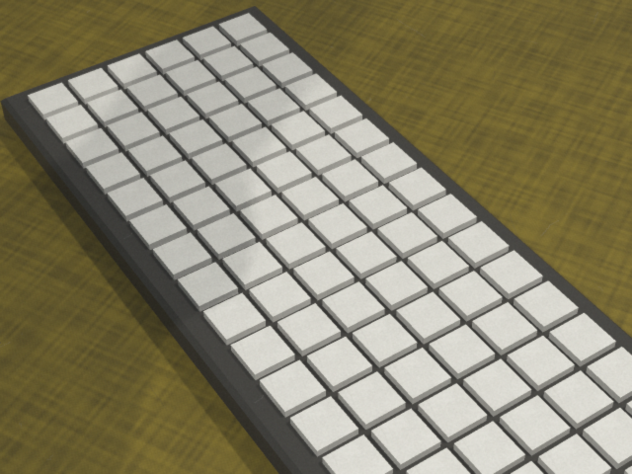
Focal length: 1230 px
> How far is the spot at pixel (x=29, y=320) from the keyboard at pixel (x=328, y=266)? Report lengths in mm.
roughly 114 millimeters
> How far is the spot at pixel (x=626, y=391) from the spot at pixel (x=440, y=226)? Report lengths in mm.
roughly 98 millimeters
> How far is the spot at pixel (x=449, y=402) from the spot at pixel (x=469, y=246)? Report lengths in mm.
roughly 75 millimeters
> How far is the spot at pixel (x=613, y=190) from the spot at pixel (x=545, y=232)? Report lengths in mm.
roughly 40 millimeters
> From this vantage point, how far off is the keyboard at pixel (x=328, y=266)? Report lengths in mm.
Around 451 millimeters.
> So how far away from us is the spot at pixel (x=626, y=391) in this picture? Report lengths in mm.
408 millimeters or so.
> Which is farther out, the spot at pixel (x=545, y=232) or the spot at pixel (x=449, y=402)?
It's the spot at pixel (x=545, y=232).
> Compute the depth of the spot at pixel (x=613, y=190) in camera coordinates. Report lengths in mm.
It's 508 millimeters away.
